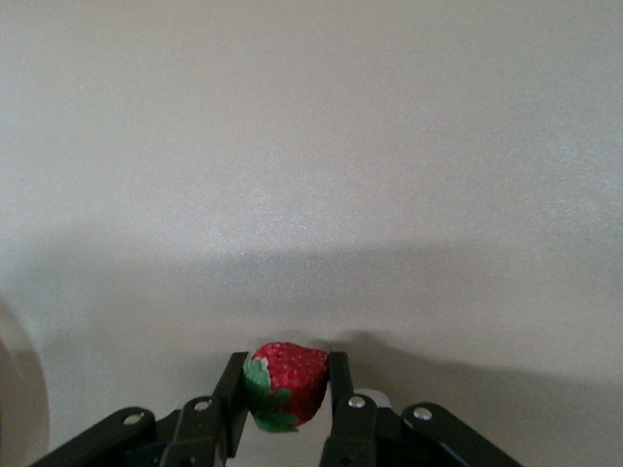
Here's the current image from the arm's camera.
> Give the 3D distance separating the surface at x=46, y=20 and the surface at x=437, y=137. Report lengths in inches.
approximately 10.9 inches
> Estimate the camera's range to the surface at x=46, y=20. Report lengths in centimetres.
approximately 25.6 centimetres
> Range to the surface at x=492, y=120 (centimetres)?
approximately 14.7 centimetres
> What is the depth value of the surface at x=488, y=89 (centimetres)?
approximately 14.7 centimetres
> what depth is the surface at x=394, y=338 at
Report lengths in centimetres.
approximately 16.4 centimetres
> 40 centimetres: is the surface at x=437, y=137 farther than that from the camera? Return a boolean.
false
